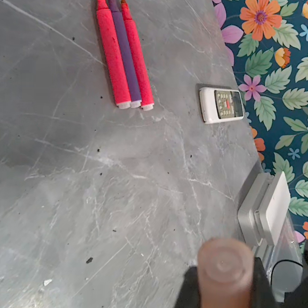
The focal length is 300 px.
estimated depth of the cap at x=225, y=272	80 mm
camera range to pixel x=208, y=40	507 mm
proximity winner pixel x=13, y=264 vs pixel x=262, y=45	pixel x=13, y=264
